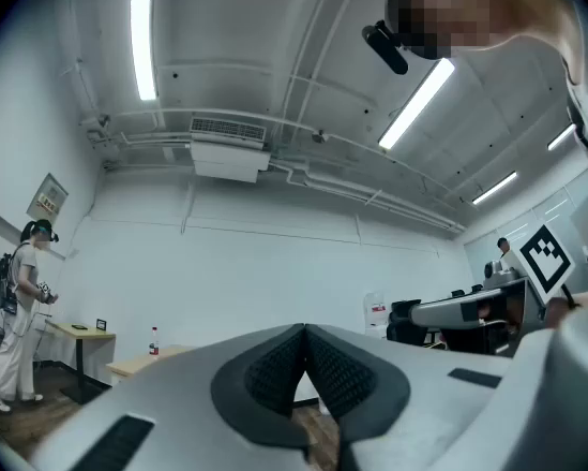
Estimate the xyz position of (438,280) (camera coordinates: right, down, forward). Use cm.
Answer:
(333.9, 101.0, 285.8)

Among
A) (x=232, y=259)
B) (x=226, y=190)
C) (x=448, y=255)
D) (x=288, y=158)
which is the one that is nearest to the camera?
(x=232, y=259)

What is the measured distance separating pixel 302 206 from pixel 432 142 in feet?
9.704

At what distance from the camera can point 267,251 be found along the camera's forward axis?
2.121 meters

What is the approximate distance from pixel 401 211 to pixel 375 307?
197.2 cm

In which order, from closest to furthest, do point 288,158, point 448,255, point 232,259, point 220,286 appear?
1. point 220,286
2. point 232,259
3. point 288,158
4. point 448,255

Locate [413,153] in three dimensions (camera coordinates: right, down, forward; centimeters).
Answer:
(245.2, -173.6, 268.7)

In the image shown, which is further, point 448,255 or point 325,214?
point 448,255

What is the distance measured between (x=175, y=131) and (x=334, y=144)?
2548 millimetres

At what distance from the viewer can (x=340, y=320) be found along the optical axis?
1.949 metres

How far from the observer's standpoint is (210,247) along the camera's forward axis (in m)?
1.938

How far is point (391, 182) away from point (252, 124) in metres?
2.989

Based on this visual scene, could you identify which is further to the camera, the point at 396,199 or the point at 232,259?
the point at 396,199

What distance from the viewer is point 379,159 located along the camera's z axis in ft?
9.558

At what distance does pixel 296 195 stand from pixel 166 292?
2310 mm

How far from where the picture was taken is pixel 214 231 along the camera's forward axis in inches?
80.53

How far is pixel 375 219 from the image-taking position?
118.65 inches

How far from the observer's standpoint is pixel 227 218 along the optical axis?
86.48 inches

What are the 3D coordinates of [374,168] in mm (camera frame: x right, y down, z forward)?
(1659, -1413, 3043)

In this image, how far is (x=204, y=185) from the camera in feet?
7.653

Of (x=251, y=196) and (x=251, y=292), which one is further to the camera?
(x=251, y=196)

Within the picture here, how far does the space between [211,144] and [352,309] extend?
2.866 meters

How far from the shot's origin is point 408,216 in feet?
9.468
